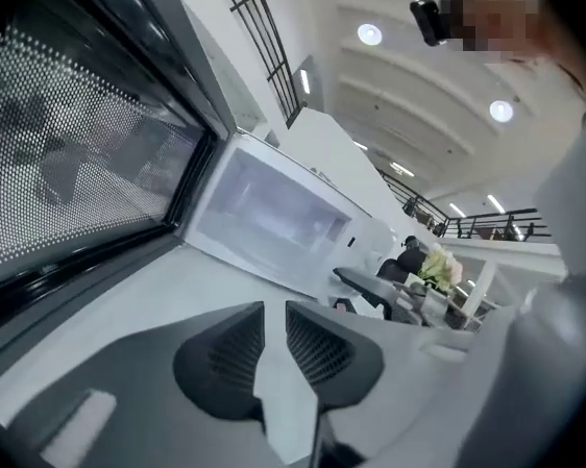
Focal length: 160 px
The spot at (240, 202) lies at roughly 289 millimeters from the camera.
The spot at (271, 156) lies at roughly 262 millimeters from the camera.
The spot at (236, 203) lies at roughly 287 millimeters from the camera.
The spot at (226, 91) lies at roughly 2249 millimeters from the camera.
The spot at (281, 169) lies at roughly 273 millimeters from the camera.
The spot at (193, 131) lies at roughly 148 millimeters from the camera.
